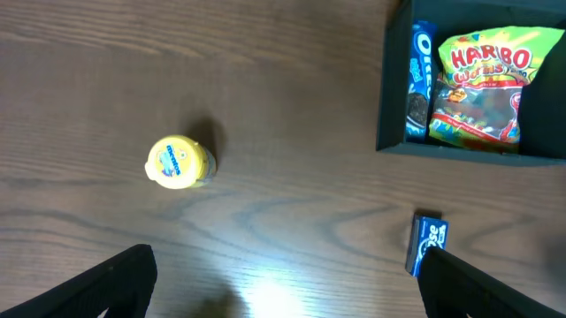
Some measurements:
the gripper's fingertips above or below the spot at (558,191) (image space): below
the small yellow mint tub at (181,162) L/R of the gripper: left
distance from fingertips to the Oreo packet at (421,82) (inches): 13
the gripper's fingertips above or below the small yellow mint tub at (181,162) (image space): below
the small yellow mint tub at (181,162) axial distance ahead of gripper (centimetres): 19
